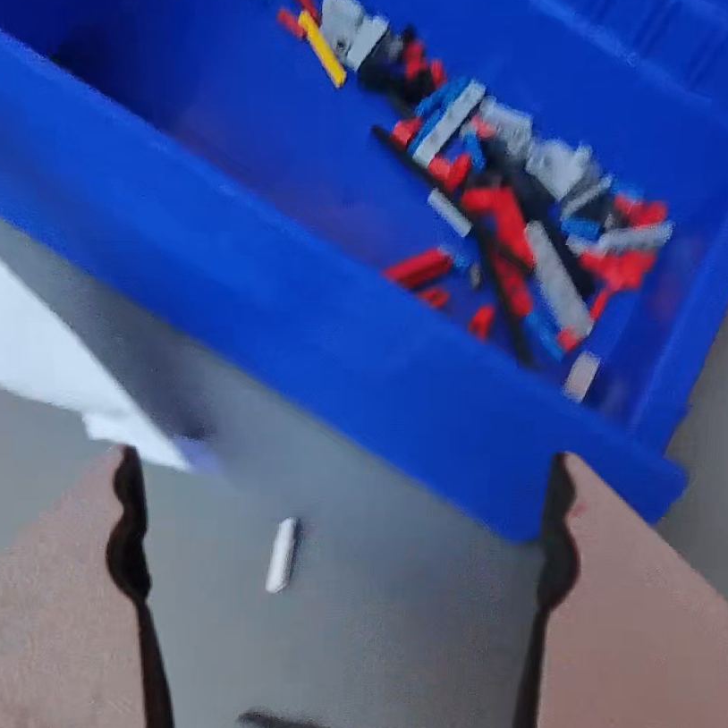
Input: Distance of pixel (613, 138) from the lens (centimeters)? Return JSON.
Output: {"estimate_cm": 34.9}
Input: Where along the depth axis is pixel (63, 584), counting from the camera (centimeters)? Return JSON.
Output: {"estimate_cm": 9.0}
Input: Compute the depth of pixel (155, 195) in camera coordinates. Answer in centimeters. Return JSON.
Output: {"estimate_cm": 20.8}
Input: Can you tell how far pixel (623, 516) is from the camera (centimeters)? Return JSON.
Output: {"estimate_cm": 10.8}
